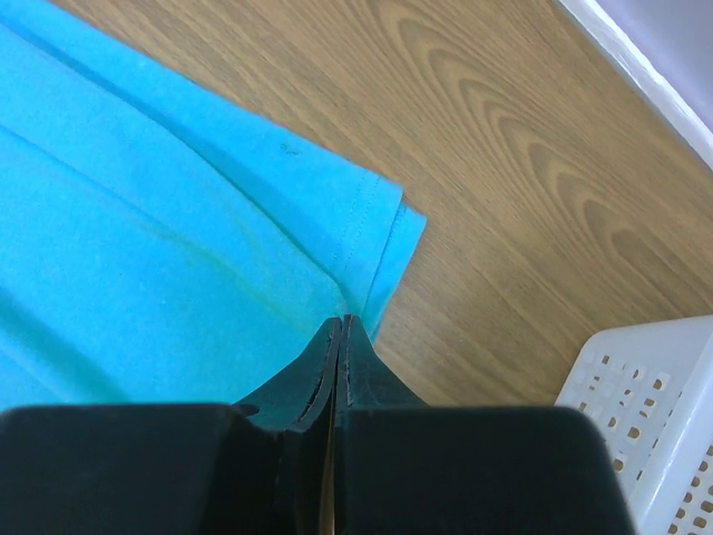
With the basket at [640, 379] as the reference, the cloth at [184, 239] lies to the left in the picture.
For the cloth at [184, 239] versus the basket at [640, 379] in the camera frame, the vertical direction is up.
